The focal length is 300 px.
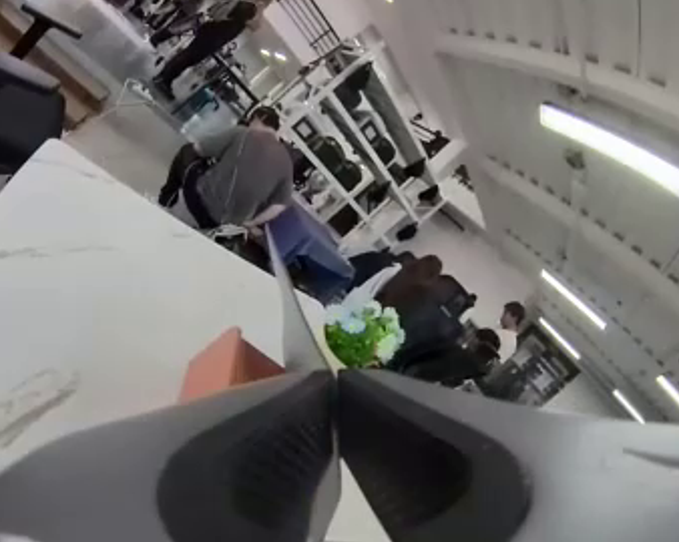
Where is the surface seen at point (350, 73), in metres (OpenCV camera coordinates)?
(0.095, -1.444, 1.930)

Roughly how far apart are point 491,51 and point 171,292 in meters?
2.907

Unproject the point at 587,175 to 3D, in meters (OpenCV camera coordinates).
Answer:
(2.436, -0.845, 2.405)

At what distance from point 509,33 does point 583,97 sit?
795 mm

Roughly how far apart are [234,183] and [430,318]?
1377 millimetres

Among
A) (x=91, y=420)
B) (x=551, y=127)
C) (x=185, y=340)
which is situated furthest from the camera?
(x=551, y=127)

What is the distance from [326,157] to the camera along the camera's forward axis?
245.6 centimetres

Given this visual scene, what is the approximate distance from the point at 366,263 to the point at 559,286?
3321 mm

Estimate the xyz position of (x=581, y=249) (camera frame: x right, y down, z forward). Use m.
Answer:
(3.175, -0.182, 3.414)

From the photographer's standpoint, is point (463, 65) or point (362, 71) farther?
point (463, 65)

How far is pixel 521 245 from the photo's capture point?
4.778 metres

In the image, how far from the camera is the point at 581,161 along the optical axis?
1.870m

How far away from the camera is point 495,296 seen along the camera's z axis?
15.593 ft

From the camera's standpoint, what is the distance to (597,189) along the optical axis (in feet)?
7.915

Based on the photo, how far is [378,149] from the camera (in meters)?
2.623

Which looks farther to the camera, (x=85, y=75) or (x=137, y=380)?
(x=85, y=75)

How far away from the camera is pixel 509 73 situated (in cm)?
221.6

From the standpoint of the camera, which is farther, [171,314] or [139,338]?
[171,314]

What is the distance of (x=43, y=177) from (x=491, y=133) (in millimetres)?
4136

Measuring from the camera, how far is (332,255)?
88.07 inches

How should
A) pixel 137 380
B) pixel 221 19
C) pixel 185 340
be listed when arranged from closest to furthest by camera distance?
pixel 137 380 < pixel 185 340 < pixel 221 19

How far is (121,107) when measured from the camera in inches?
73.19

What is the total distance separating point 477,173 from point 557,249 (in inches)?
65.79
